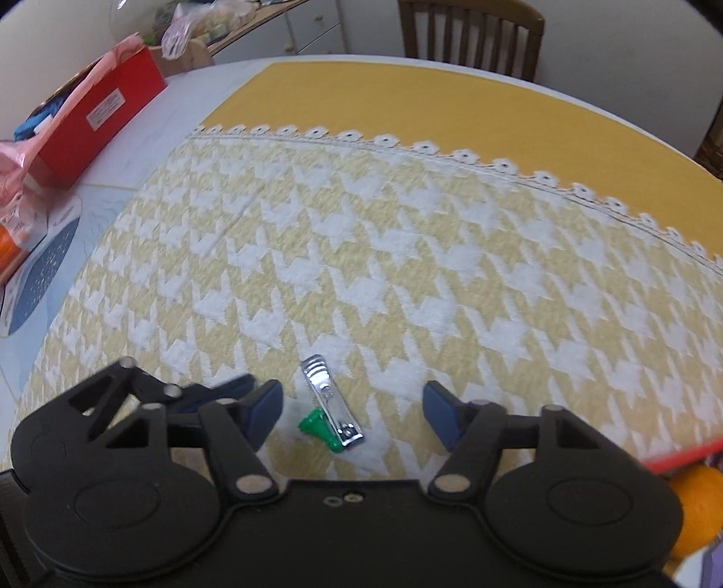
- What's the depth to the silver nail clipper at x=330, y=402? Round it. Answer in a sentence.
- The silver nail clipper at x=330, y=402 lies at roughly 17 cm from the camera.
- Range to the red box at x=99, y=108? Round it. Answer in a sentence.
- In camera coordinates, the red box at x=99, y=108 has a depth of 36 cm.
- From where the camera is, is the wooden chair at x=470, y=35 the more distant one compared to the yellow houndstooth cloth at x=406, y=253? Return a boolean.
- True
